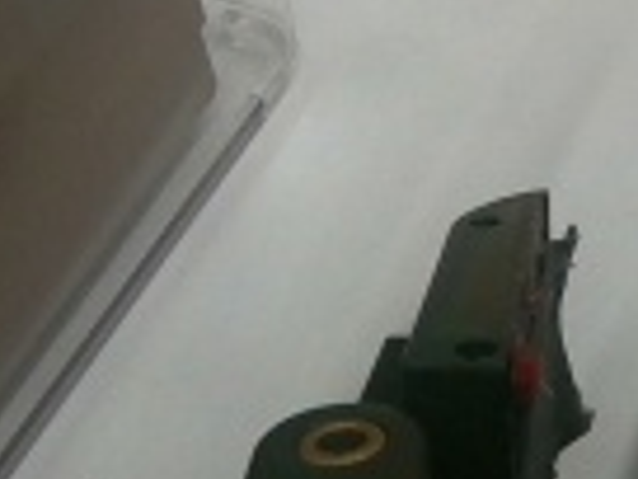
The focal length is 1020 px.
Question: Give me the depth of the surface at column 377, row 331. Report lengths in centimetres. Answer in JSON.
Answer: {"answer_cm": 12.7}

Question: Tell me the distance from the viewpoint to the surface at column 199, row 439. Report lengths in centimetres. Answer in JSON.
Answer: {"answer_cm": 12.3}

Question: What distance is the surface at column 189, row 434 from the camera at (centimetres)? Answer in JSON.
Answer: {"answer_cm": 12.3}

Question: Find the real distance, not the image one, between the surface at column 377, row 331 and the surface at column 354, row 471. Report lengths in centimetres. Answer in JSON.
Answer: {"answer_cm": 6.1}

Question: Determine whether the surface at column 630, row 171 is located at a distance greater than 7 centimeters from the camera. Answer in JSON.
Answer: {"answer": true}

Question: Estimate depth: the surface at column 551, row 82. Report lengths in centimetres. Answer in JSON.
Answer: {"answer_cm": 14.7}

